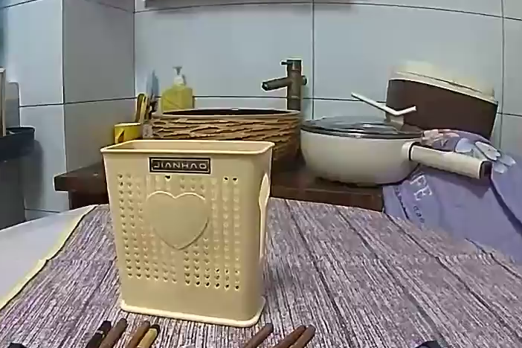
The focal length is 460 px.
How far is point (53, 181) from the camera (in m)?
1.123
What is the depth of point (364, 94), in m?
1.292
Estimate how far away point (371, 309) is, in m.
0.420
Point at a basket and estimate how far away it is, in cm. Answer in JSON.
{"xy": [189, 204], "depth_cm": 37.8}
